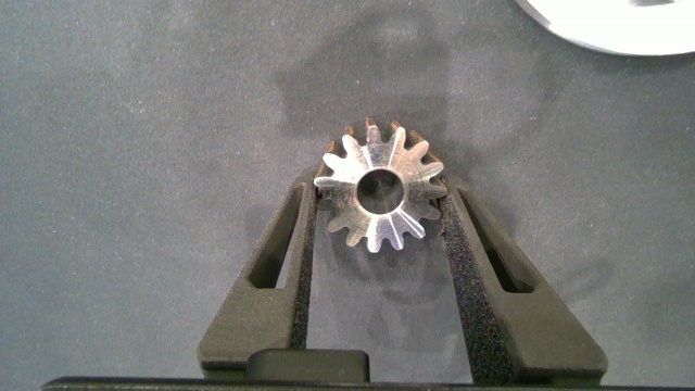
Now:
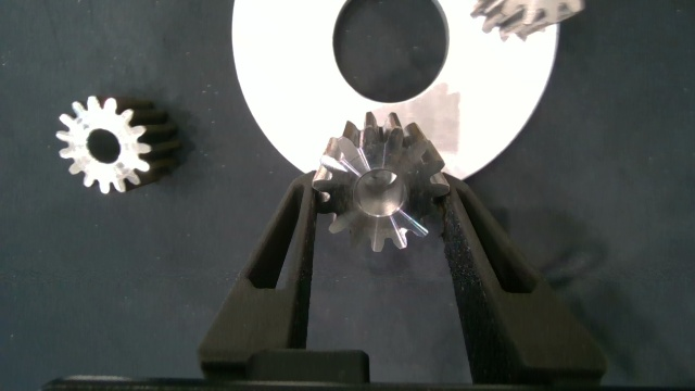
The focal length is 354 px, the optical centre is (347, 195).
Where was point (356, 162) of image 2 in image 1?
moved
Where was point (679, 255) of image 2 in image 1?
out of view
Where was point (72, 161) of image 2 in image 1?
out of view
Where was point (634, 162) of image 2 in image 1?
out of view
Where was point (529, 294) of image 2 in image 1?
on the gripper
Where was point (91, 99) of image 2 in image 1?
out of view
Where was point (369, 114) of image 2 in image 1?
moved
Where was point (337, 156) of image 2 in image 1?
moved
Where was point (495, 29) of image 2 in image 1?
out of view
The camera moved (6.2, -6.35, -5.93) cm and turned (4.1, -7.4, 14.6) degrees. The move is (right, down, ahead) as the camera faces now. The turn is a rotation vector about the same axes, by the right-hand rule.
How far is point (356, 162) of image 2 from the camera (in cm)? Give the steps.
In image 1: it moved, so can't triangulate
Depth ≈ 11.0 cm
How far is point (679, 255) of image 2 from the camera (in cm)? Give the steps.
In image 1: out of view, so can't triangulate
Depth ≈ 17.5 cm
